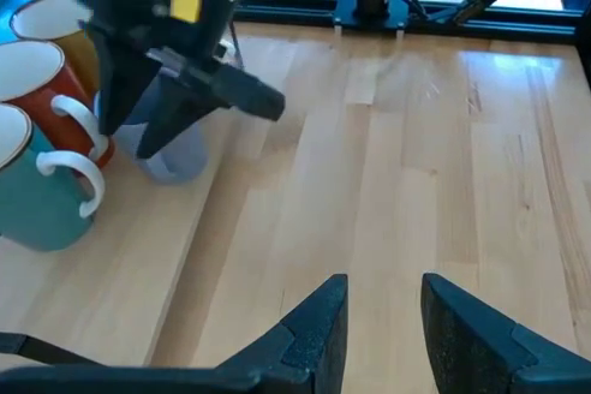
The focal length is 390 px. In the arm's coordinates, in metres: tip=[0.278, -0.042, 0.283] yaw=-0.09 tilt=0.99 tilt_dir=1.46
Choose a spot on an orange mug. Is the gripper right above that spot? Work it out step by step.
Orange mug: pixel (19, 73)
Going straight down, the gripper lands: below the image
Offset right in the image ≈ -0.320 m
Offset up in the image ≈ 0.281 m
Image right, in the arm's axes = (cos(yaw), sin(yaw)) = (cos(-0.09), sin(-0.09)) = (0.996, -0.090)
Image up, in the arm's axes = (-sin(yaw), cos(yaw)) = (0.090, 0.996)
Move = offset right × image right + offset up × image up = -0.320 × (0.996, -0.090) + 0.281 × (0.090, 0.996) = (-0.293, 0.309) m
Target = tip + move = (0.278, -0.042) + (-0.293, 0.309) = (-0.015, 0.267) m
Distance to move = √((-0.293)² + 0.309²) = 0.426 m
Lined up (within 0.02 m)? 0.426 ≥ 0.02, so no
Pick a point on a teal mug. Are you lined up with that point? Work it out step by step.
Teal mug: pixel (24, 197)
Going straight down, the gripper lands: below the image
Offset right in the image ≈ -0.282 m
Offset up in the image ≈ 0.161 m
Image right, in the arm's axes = (cos(yaw), sin(yaw)) = (cos(-0.09), sin(-0.09)) = (0.996, -0.090)
Image up, in the arm's axes = (-sin(yaw), cos(yaw)) = (0.090, 0.996)
Move = offset right × image right + offset up × image up = -0.282 × (0.996, -0.090) + 0.161 × (0.090, 0.996) = (-0.266, 0.186) m
Target = tip + move = (0.278, -0.042) + (-0.266, 0.186) = (0.012, 0.144) m
Distance to move = √((-0.266)² + 0.186²) = 0.325 m
Lined up (within 0.02 m)? 0.325 ≥ 0.02, so no
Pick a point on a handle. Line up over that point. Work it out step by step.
Handle: pixel (67, 107)
Going straight down, the gripper lands: below the image
Offset right in the image ≈ -0.273 m
Offset up in the image ≈ 0.254 m
Image right, in the arm's axes = (cos(yaw), sin(yaw)) = (cos(-0.09), sin(-0.09)) = (0.996, -0.090)
Image up, in the arm's axes = (-sin(yaw), cos(yaw)) = (0.090, 0.996)
Move = offset right × image right + offset up × image up = -0.273 × (0.996, -0.090) + 0.254 × (0.090, 0.996) = (-0.249, 0.278) m
Target = tip + move = (0.278, -0.042) + (-0.249, 0.278) = (0.029, 0.236) m
Distance to move = √((-0.249)² + 0.278²) = 0.373 m
Lined up before the move (within 0.02 m)? 0.373 ≥ 0.02, so no
